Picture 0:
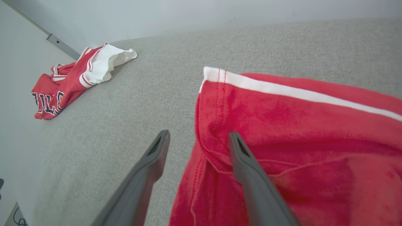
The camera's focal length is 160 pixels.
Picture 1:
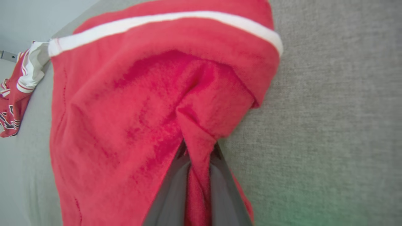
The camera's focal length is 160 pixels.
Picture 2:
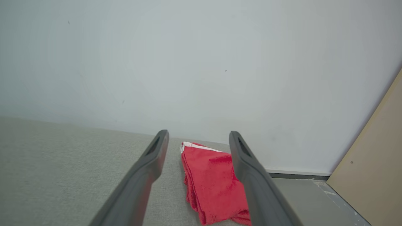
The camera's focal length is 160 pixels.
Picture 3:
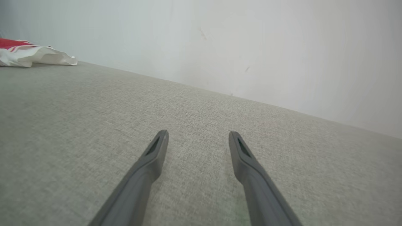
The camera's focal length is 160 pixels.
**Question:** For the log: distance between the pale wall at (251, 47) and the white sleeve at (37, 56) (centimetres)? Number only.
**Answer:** 46.0

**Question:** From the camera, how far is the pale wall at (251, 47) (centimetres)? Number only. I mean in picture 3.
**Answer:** 42.6

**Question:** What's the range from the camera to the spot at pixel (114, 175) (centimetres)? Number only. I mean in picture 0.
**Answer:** 19.0

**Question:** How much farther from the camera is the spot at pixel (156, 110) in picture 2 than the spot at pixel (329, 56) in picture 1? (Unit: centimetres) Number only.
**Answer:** 55.7

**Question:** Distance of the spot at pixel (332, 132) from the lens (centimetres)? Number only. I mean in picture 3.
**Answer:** 18.5

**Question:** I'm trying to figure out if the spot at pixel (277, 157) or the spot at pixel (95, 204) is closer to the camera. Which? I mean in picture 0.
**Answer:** spot at pixel (277, 157)

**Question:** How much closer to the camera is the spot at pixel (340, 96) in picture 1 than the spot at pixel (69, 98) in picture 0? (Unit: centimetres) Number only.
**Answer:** 25.5

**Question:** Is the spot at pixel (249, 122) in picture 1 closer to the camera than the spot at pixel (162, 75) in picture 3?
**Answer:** yes

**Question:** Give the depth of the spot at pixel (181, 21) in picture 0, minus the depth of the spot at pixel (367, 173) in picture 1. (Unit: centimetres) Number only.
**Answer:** 50.0

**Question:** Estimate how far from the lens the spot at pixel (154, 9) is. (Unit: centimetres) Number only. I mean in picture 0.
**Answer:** 56.1

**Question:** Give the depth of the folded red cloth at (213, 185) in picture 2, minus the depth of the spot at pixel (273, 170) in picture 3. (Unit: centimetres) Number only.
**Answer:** 14.7

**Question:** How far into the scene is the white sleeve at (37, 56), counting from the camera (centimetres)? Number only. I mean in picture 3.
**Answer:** 24.2

